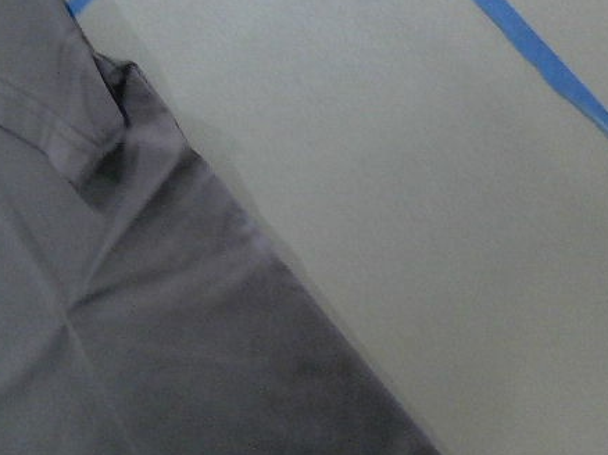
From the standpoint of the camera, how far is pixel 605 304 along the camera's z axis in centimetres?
26.3

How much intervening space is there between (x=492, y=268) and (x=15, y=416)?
24.7cm

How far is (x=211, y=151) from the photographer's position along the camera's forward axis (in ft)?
1.017

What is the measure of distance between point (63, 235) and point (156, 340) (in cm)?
7.5

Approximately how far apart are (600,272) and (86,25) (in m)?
0.273

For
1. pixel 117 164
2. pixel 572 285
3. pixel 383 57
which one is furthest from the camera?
pixel 117 164

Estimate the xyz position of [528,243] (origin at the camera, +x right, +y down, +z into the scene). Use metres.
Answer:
(0.093, 0.007, 0.272)

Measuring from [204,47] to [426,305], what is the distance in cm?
16.3

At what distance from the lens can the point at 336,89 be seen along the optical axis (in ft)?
0.975

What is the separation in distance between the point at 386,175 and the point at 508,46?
0.245 ft

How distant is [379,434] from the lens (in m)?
0.279

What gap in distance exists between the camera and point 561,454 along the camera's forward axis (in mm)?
263

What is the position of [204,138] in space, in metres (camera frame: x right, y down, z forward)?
(-0.048, -0.044, 0.311)

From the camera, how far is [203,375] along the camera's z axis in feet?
0.988

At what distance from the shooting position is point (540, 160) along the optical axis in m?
0.273

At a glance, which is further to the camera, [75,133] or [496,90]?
[75,133]

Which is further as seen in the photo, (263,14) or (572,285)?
(263,14)

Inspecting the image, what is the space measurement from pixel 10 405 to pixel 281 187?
182 mm

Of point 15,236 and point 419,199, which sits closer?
point 419,199

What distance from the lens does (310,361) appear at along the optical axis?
290 millimetres

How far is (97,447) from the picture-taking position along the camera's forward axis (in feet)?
1.020

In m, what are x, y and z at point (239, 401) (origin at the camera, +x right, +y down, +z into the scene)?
(-0.030, 0.081, 0.295)

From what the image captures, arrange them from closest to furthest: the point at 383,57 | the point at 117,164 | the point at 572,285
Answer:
the point at 572,285 < the point at 383,57 < the point at 117,164
